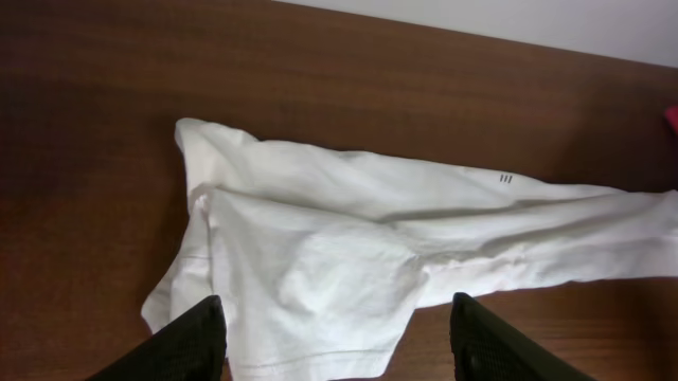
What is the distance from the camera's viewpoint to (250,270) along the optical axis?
273 millimetres

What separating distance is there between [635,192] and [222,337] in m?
0.550

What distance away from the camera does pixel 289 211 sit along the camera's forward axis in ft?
0.977

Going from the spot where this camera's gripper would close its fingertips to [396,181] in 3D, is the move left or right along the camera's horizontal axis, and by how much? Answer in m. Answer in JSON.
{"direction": "right", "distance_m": 0.058}

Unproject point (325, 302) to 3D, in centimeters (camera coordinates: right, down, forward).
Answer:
(-1.2, 9.1, 28.0)

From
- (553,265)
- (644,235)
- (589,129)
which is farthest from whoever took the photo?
(589,129)

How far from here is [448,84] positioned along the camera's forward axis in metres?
0.444

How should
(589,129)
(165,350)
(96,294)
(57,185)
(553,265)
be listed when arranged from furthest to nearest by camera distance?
1. (589,129)
2. (553,265)
3. (57,185)
4. (96,294)
5. (165,350)

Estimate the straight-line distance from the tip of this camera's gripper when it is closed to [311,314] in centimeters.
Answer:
19.1

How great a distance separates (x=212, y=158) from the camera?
305 millimetres

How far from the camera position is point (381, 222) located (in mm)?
336

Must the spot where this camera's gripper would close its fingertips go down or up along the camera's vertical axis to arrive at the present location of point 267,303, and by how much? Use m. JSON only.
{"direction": "down", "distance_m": 0.054}

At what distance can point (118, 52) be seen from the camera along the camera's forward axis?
35.1 centimetres

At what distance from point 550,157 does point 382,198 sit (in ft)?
0.814

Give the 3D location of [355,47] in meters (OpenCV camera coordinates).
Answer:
(0.019, -0.181, 0.431)

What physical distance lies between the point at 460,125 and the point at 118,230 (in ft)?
1.235

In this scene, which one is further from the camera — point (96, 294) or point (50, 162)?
point (50, 162)

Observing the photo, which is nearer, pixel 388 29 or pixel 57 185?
pixel 57 185

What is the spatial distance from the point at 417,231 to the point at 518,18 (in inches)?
13.59

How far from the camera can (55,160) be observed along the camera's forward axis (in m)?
0.296

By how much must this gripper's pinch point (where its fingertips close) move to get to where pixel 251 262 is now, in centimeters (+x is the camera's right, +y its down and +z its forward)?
(-7.0, 2.4, 18.0)

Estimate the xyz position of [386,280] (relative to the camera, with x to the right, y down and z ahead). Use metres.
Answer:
(0.040, 0.079, 0.301)

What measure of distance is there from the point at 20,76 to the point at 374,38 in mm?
376

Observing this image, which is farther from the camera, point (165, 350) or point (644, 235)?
point (644, 235)

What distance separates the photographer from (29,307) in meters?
0.251

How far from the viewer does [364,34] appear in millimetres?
443

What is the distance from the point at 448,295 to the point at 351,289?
101mm
